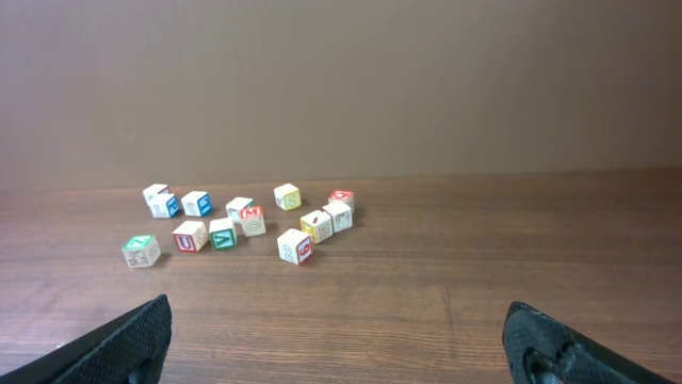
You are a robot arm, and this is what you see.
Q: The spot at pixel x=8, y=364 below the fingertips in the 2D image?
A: yes
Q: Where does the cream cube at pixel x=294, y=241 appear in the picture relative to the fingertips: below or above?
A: above
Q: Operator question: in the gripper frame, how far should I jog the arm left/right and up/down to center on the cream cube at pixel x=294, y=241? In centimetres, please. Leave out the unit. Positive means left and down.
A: [5.3, 15.6]
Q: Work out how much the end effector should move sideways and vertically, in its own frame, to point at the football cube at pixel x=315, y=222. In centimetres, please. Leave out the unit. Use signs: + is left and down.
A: [3.0, 15.2]
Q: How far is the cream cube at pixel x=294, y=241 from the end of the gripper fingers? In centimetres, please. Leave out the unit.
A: 32.5
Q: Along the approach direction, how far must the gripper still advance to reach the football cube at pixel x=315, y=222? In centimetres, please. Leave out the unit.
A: 31.9
